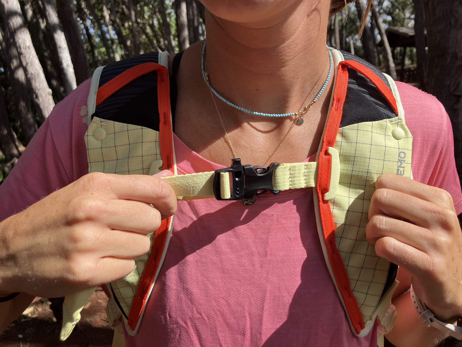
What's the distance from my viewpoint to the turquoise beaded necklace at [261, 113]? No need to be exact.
Maybe 486 millimeters.
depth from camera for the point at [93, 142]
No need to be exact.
That's 450 millimeters.
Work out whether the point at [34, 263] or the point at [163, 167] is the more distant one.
The point at [163, 167] lies farther out.
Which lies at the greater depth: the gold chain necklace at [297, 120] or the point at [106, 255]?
The gold chain necklace at [297, 120] is farther.
